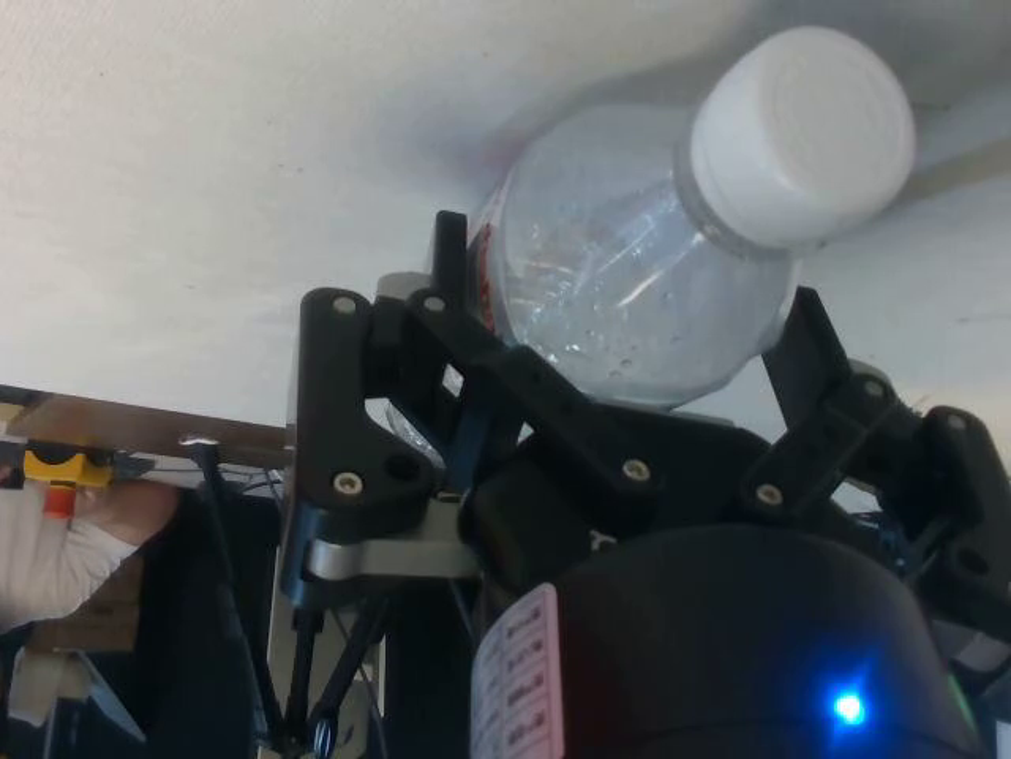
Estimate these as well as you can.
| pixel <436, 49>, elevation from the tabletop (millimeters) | 0 |
